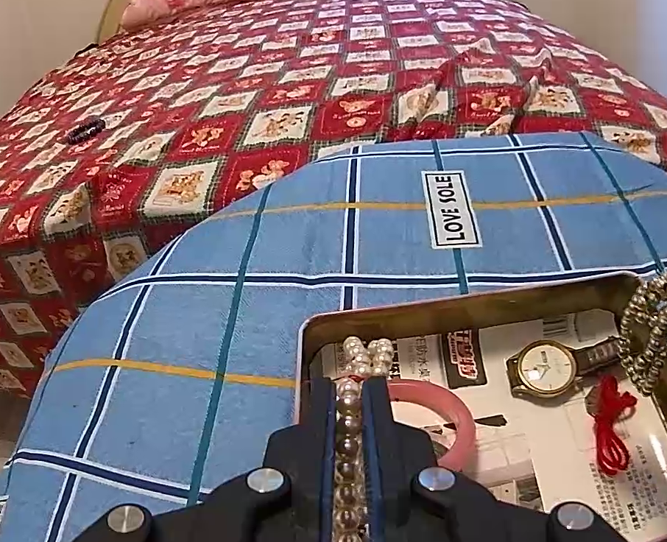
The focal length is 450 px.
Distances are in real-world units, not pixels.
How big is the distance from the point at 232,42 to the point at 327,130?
0.706m

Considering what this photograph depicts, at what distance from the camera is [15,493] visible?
0.203 m

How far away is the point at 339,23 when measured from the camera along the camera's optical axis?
98.4 centimetres

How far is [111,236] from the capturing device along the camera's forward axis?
0.498m

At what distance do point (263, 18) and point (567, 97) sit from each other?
1024 mm

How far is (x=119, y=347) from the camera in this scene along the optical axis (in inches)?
11.05

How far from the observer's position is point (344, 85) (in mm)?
576

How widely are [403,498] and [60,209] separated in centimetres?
56.5

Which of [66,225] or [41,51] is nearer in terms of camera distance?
[66,225]

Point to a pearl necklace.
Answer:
[350,451]

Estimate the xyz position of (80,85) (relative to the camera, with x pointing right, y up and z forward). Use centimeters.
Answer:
(-70.6, 51.6, 104.3)

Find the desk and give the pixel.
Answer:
[207, 325]

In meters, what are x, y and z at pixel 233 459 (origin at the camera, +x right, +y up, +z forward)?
(-0.053, -0.100, 0.221)

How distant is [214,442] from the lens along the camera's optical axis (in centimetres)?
22.9

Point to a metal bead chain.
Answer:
(660,325)

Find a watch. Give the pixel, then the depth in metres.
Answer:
(545, 366), 0.224 metres

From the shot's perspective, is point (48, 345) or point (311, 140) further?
point (48, 345)

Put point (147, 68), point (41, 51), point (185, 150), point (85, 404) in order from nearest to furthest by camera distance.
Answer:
point (85, 404) → point (185, 150) → point (147, 68) → point (41, 51)

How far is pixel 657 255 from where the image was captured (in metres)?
0.271

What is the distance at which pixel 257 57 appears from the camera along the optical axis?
2.710ft

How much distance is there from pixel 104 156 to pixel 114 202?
0.144 meters
